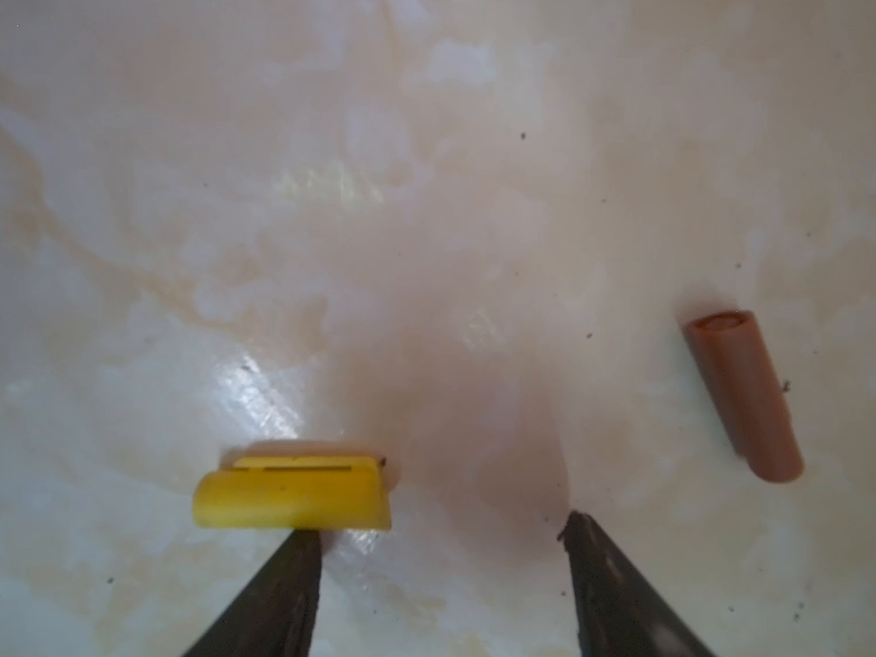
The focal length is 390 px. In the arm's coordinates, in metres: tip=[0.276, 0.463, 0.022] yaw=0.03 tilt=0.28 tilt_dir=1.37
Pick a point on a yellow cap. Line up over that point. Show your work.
Yellow cap: at (292, 495)
Where the gripper would land: (439, 521)
Gap right in the picture ≈ -0.034 m
Gap up in the picture ≈ 0.013 m
Picture right, in the arm's axes = (cos(yaw), sin(yaw)) = (cos(0.03), sin(0.03)) = (1.000, 0.030)
Picture up, in the arm's axes = (-sin(yaw), cos(yaw)) = (-0.030, 1.000)
Move = gap right · picture right + gap up · picture up = -0.034 · (1.000, 0.030) + 0.013 · (-0.030, 1.000) = (-0.034, 0.012) m
Goal = tip + move = (0.276, 0.463) + (-0.034, 0.012) = (0.242, 0.475) m
Length of the move = √((-0.034)² + 0.012²) = 0.036 m
Lined up before moving (within 0.02 m)? 0.036 ≥ 0.02, so no
